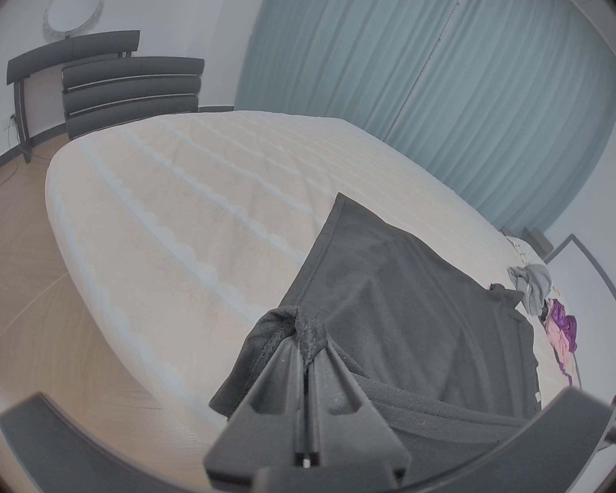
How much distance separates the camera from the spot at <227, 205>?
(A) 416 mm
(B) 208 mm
(B) 208 mm
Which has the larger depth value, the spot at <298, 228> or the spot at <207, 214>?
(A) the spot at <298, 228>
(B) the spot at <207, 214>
(A) the spot at <298, 228>
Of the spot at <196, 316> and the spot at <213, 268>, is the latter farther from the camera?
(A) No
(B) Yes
(B) Yes
